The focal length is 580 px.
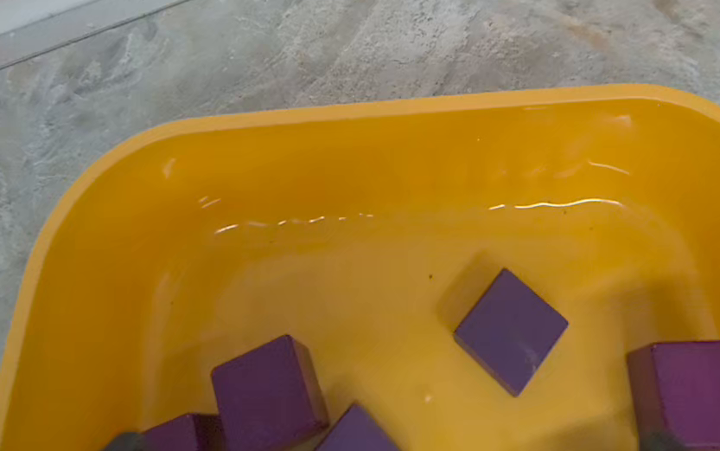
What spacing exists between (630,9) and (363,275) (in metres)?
0.175

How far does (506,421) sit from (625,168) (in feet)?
0.318

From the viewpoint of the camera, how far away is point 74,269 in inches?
8.10

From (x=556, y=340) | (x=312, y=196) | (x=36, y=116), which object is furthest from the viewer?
(x=36, y=116)

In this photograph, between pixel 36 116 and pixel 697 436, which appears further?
pixel 36 116

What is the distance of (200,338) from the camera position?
0.245 m

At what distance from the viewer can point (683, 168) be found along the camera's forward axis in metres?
0.198

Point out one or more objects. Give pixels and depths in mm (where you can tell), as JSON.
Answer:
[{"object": "cube", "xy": [512, 331], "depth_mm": 214}, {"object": "yellow storage bin", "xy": [386, 112]}]

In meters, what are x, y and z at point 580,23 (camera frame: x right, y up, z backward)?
(0.107, 0.091, -0.264)

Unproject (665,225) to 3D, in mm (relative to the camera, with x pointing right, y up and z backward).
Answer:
(120, 1, -223)

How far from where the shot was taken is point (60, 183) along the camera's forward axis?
27.9 centimetres

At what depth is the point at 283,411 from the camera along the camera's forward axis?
20.4 centimetres

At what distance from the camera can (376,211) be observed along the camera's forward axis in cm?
24.5

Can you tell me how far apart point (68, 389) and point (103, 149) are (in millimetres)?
115

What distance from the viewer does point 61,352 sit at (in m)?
0.203

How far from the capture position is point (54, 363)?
0.655 feet

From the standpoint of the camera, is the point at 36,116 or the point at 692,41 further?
the point at 36,116

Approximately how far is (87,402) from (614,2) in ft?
0.888
